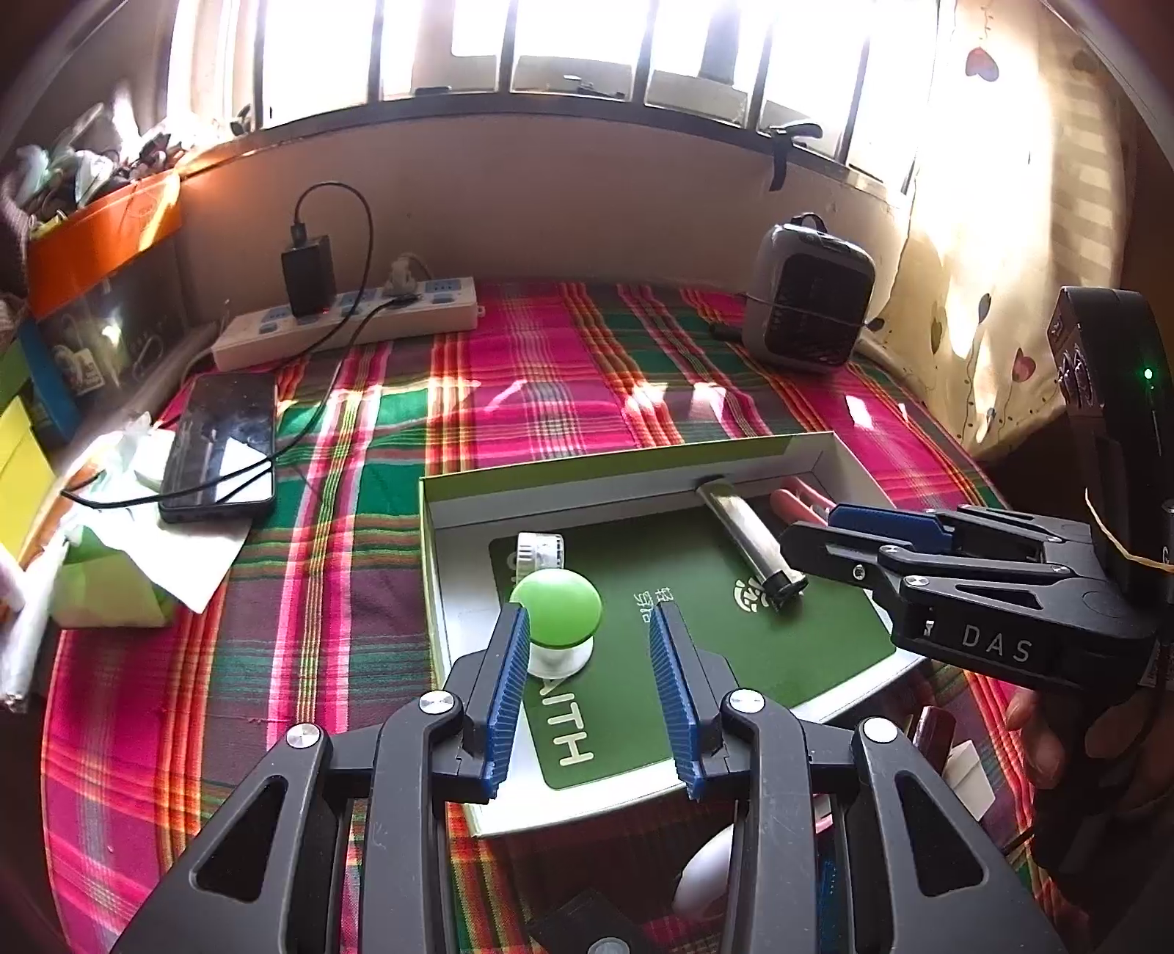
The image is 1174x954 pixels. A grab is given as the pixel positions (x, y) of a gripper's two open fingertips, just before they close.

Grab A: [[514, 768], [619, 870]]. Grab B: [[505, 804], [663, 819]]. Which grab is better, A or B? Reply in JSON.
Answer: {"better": "A", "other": "finger_hits_object"}

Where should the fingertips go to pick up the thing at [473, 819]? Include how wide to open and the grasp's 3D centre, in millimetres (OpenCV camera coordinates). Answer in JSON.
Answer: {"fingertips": [[565, 784], [575, 855]], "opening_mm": 27, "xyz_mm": [-5, 109, 126]}

